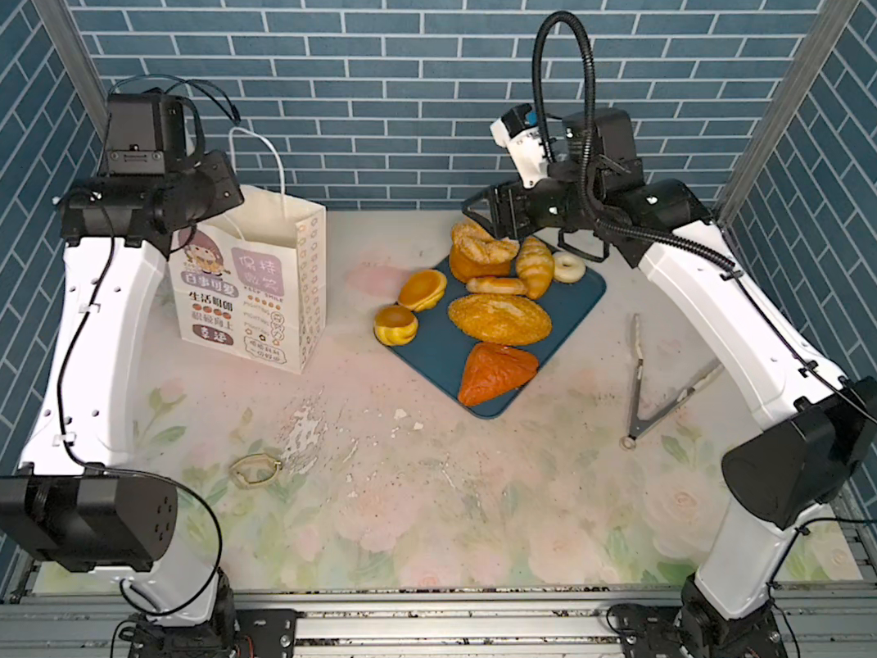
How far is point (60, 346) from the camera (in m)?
0.450
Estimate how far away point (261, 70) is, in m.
1.037
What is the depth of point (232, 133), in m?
0.827
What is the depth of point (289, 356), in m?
0.960
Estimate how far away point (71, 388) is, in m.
0.437
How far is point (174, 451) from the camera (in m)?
0.922
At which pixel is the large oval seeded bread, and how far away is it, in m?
(475, 318), 1.019 m
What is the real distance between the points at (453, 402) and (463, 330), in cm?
12.9
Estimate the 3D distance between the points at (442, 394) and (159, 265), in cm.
58.1
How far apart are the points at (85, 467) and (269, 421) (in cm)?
53.9
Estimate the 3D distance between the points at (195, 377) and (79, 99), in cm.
52.1
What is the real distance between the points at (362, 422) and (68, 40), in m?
0.770
